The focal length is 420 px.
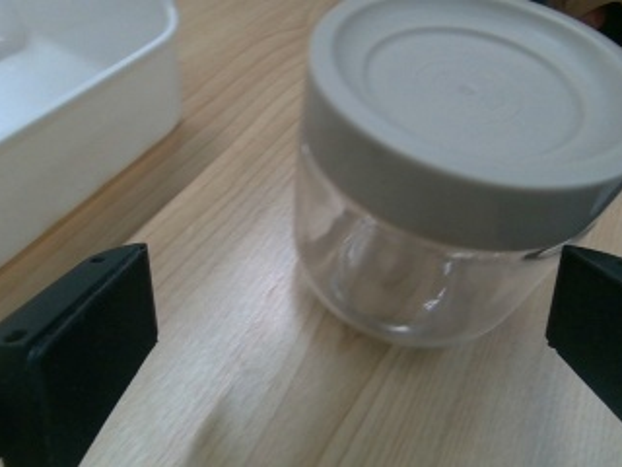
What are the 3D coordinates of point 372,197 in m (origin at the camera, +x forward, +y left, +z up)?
(0.091, -0.013, 0.008)

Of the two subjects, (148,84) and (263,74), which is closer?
(148,84)

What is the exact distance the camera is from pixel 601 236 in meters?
0.18

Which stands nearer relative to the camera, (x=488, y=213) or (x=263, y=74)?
(x=488, y=213)

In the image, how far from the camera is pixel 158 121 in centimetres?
17.6

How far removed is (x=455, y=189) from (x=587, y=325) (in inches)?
1.44

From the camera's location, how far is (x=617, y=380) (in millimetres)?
74

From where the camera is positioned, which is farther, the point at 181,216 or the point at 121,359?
the point at 181,216

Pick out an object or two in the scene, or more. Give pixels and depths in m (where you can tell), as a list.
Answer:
- jar [409,271]
- grey screw lid [484,92]
- tray [28,146]: 0.127 m

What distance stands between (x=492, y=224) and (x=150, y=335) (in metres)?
0.07

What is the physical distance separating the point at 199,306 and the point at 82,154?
0.07m

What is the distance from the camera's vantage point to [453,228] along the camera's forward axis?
0.283 ft

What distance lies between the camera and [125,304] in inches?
3.08

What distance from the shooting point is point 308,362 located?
14.1cm

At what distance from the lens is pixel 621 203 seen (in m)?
0.19

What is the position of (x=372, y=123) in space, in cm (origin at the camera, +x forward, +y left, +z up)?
(8.3, -1.2, 2.1)

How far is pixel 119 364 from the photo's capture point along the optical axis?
0.252ft

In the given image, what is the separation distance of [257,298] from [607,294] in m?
0.11
